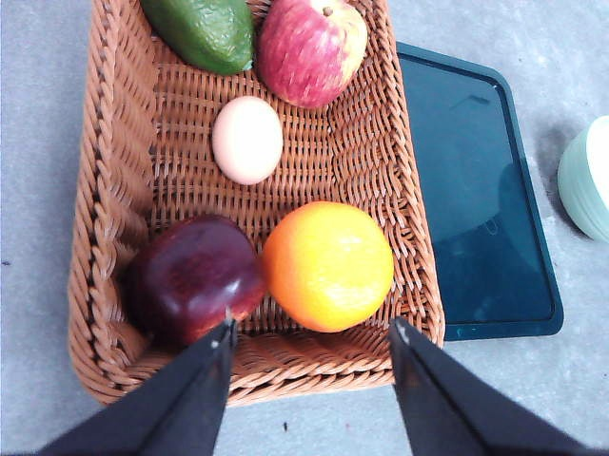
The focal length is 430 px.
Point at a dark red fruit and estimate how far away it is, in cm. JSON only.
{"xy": [195, 277], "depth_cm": 20.1}
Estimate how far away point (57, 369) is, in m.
0.227
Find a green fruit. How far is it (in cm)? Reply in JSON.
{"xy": [202, 31], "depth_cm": 26.7}
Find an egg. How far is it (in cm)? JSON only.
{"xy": [248, 140], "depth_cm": 26.3}
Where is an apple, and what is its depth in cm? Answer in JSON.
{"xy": [313, 48], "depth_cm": 27.1}
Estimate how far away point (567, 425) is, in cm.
36.5
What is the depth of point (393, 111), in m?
0.301
